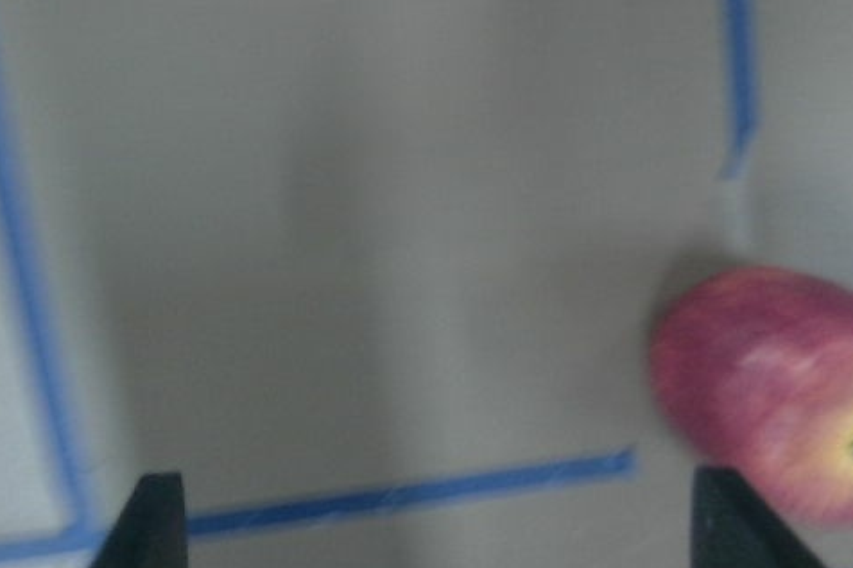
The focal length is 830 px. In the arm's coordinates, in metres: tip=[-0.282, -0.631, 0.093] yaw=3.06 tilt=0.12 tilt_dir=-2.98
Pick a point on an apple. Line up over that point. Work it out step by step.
Apple: at (791, 382)
Where the gripper would land: (371, 339)
Gap right in the image ≈ 0.114 m
Gap up in the image ≈ -0.005 m
Image right, in the arm's axes = (cos(yaw), sin(yaw)) = (cos(3.06), sin(3.06)) = (-0.997, 0.082)
Image up, in the arm's axes = (-sin(yaw), cos(yaw)) = (-0.082, -0.997)
Move = gap right × image right + gap up × image up = 0.114 × (-0.997, 0.082) + (-0.005) × (-0.082, -0.997) = (-0.113, 0.014) m
Goal = tip + move = (-0.282, -0.631) + (-0.113, 0.014) = (-0.395, -0.617) m
Distance to move = √((-0.113)² + 0.014²) = 0.114 m
Already lined up (within 0.02 m)? 0.114 ≥ 0.02, so no
